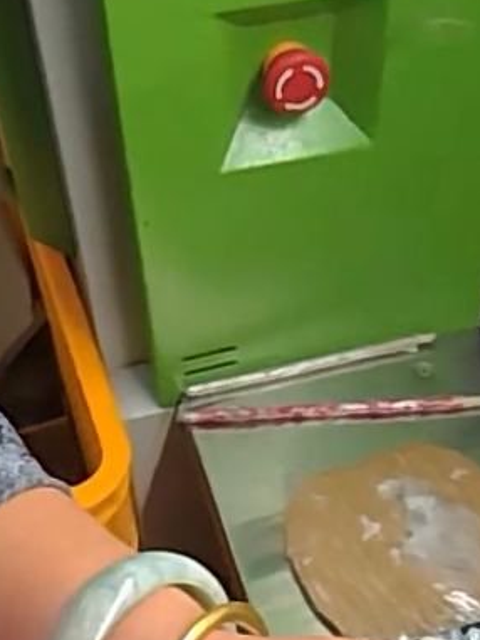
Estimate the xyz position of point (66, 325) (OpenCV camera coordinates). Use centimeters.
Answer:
(-12.6, 0.6, 73.0)

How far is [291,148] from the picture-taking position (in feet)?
1.931

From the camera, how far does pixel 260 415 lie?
0.688 meters

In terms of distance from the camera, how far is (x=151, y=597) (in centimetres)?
25.0

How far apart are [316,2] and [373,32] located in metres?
0.050

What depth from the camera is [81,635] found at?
0.779ft

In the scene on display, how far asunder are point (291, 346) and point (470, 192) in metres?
0.174

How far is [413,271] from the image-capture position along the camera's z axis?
0.783 m

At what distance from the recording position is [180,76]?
22.67 inches

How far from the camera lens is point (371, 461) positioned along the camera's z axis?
65.3 cm

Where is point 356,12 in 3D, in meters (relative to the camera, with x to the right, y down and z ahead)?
(0.066, -0.168, 0.552)

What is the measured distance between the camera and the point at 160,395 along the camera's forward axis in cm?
73.2

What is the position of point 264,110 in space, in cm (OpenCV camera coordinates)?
(1.6, -12.3, 59.0)

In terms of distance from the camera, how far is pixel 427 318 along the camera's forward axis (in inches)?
31.58
